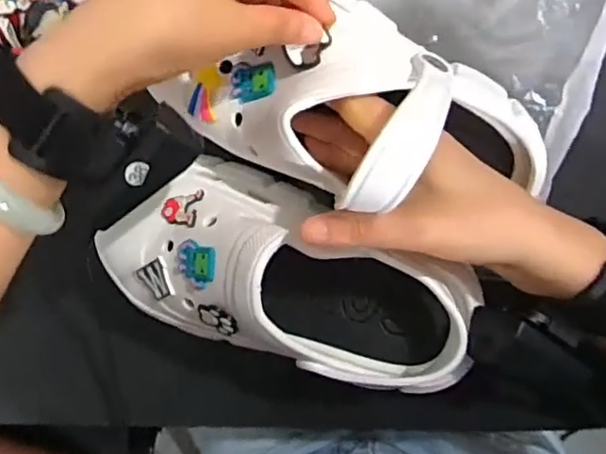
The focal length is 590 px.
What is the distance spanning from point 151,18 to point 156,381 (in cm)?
29.4

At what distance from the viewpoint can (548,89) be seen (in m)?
0.375

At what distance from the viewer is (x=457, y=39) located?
39.1cm

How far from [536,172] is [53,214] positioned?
0.839ft

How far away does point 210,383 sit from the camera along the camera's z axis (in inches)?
17.63

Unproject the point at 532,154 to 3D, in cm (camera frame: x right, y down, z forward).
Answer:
(12.5, -4.0, 33.0)

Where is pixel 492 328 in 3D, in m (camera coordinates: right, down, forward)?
(0.103, 0.055, 0.328)

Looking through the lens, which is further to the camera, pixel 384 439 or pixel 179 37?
pixel 384 439

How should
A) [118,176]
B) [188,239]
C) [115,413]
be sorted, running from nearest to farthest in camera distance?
[118,176] → [188,239] → [115,413]

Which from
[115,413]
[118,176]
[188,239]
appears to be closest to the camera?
[118,176]

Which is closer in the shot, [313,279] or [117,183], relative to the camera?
[117,183]

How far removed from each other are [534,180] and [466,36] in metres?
0.114

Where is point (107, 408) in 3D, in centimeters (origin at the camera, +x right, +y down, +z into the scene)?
(-14.9, 13.8, 44.3)

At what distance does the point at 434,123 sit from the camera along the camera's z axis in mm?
264

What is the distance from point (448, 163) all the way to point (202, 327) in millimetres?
168

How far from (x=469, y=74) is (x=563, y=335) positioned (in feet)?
0.504

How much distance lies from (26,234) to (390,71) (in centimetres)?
21.6

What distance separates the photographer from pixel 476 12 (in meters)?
0.374

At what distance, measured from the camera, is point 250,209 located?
1.137ft

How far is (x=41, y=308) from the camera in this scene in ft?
1.468

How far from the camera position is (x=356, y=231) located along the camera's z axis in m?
0.287

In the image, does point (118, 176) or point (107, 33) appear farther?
point (118, 176)

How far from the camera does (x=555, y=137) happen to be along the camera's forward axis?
0.387m
